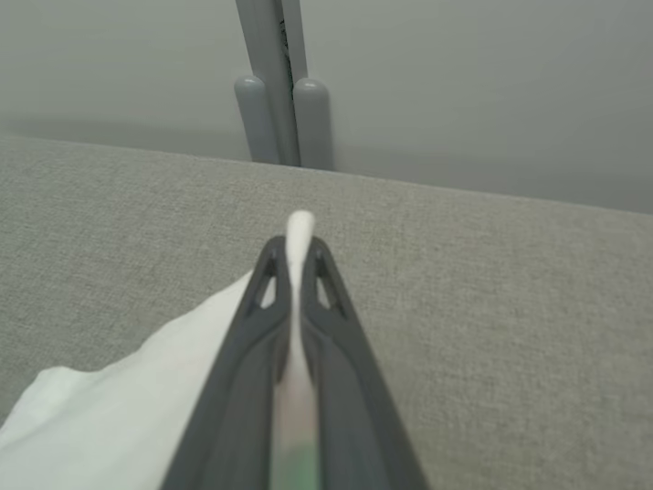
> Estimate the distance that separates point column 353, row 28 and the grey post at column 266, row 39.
Approx. 0.101 m
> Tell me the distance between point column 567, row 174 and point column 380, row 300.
Approx. 0.433 m
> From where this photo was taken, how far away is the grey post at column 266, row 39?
Approx. 0.479 m
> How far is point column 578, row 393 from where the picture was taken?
Approx. 0.163 m
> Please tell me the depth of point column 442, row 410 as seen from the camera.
Approx. 0.160 m
